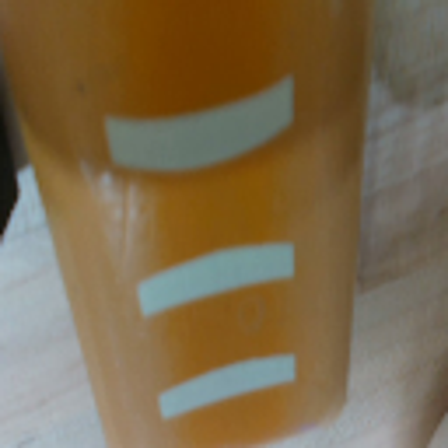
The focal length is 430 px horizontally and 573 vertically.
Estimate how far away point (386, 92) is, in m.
0.085
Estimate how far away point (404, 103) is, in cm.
8.6
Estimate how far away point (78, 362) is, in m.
0.099
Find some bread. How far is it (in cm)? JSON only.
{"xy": [218, 229], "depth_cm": 5.9}
